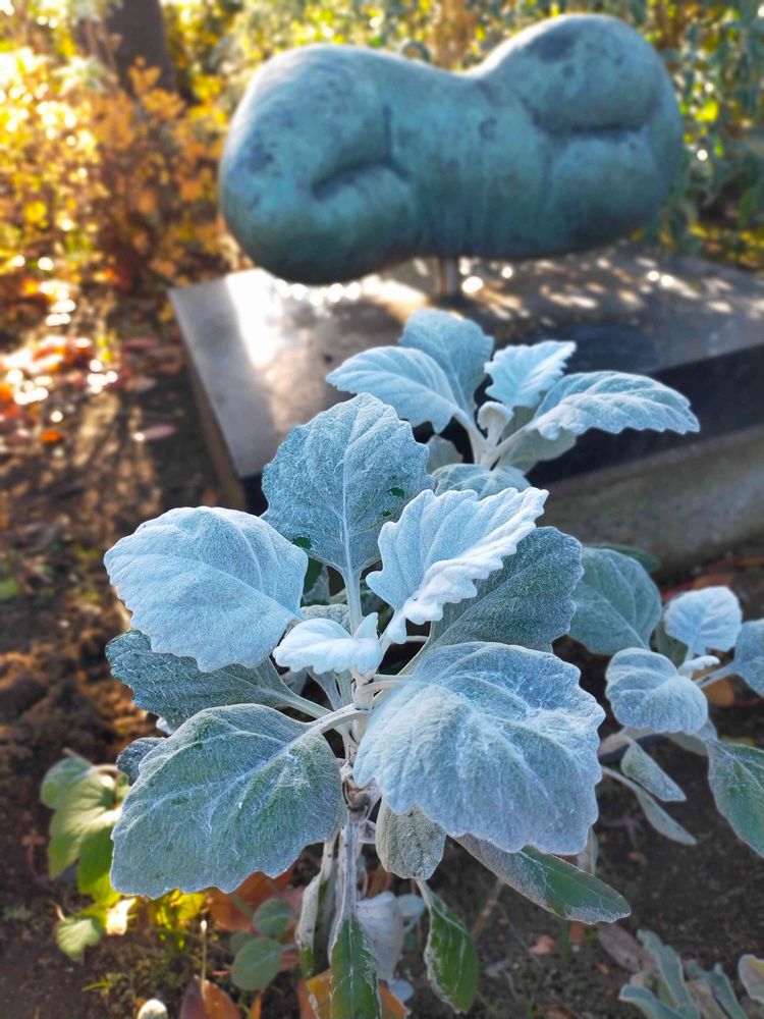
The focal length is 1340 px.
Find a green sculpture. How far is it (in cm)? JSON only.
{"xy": [449, 153], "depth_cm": 144.4}
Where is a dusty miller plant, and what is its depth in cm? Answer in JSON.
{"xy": [511, 404], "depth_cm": 90.9}
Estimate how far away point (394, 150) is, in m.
1.435
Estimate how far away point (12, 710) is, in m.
1.275
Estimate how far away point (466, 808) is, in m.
0.652
